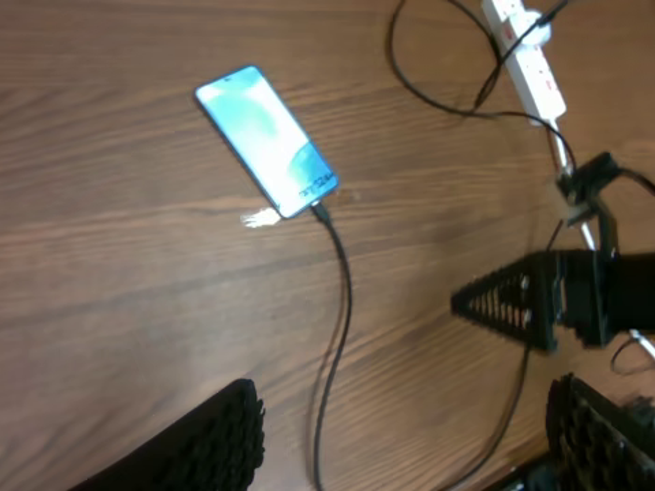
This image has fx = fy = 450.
The object referred to as the phone near (239,101) is roughly 0.156m long.
The distance between the lens and the phone near (239,101) is 0.451m.
